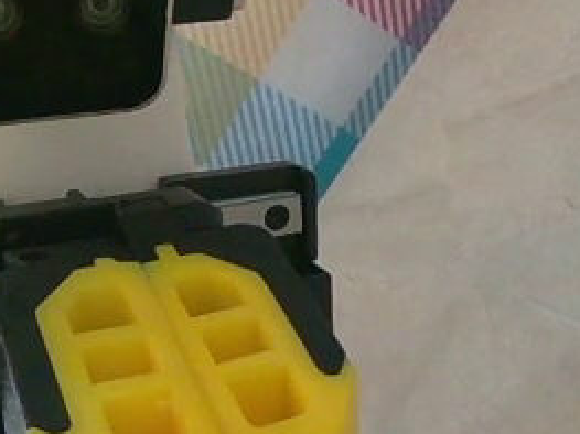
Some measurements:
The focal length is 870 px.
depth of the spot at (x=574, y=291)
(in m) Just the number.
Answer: 0.439
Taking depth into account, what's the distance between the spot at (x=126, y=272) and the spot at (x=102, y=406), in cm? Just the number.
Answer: 3.0
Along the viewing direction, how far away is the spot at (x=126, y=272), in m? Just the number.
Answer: 0.146
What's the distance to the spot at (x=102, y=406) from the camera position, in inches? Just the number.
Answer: 4.8
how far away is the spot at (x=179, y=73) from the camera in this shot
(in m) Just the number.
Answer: 0.165
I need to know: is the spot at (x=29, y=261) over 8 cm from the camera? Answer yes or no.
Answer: yes
